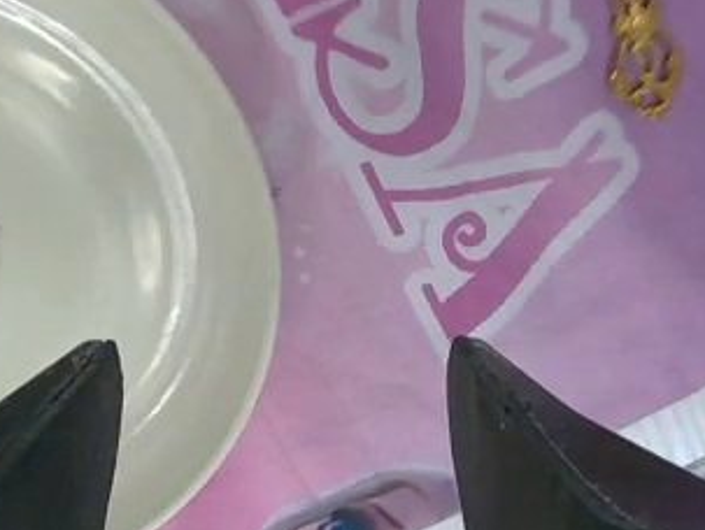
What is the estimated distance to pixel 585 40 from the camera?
25.3 centimetres

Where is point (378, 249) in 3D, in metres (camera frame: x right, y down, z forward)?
(0.007, -0.004, 0.263)

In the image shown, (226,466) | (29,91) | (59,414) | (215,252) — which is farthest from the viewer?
(226,466)

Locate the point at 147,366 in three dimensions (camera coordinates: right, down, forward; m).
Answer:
(-0.060, 0.029, 0.261)

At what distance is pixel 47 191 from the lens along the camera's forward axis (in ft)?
0.784

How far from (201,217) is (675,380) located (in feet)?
0.508

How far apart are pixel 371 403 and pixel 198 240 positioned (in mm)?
73

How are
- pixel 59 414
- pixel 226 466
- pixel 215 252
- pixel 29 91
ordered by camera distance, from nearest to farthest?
pixel 59 414 < pixel 29 91 < pixel 215 252 < pixel 226 466

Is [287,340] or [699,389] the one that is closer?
[287,340]

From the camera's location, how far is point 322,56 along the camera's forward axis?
24.1cm

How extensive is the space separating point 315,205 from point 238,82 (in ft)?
0.133

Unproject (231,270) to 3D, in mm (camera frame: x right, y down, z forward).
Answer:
(-35, 2, 256)

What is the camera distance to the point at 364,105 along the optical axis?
0.247 meters

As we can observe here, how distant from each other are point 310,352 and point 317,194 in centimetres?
4.8

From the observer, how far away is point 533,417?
10.9 cm

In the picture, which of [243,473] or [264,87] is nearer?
[264,87]

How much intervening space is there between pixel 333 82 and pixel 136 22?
54 millimetres

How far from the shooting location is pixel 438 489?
0.288 m

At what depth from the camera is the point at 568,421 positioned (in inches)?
4.31

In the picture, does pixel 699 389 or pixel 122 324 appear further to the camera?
pixel 699 389

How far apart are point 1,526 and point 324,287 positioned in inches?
7.05

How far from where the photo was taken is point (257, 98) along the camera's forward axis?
24.1cm

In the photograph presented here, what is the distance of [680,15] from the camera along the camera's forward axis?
25.5cm
